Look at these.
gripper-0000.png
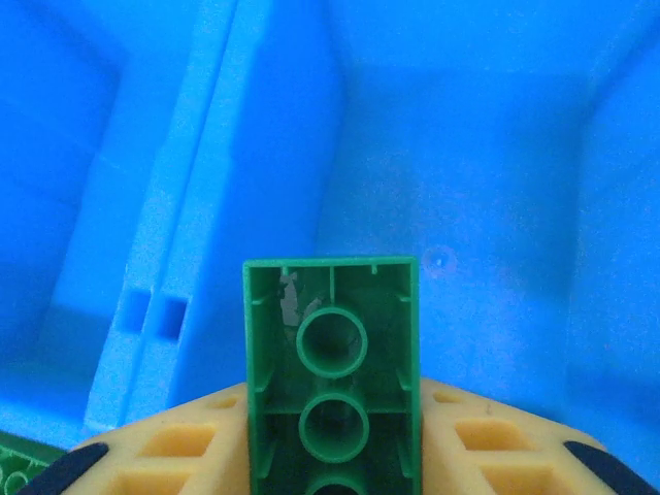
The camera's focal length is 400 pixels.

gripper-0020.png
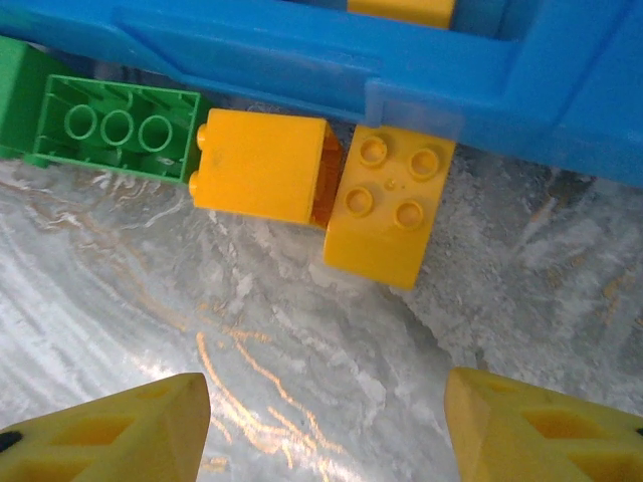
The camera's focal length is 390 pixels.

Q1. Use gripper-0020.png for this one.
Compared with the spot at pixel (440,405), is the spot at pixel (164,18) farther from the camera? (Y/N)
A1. N

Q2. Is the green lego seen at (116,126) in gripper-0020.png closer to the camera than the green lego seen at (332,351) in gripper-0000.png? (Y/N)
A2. N

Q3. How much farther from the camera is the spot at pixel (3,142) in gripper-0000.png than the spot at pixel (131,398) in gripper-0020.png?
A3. 11.8 cm

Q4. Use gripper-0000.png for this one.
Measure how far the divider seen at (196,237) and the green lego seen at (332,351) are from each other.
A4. 4.9 cm

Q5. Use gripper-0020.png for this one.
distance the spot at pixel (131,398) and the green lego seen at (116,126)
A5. 10.9 cm

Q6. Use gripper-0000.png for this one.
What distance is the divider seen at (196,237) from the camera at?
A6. 10.7 cm

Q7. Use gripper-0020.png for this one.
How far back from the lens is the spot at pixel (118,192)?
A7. 16.5 cm

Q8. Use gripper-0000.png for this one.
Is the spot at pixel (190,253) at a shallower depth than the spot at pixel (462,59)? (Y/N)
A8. Y

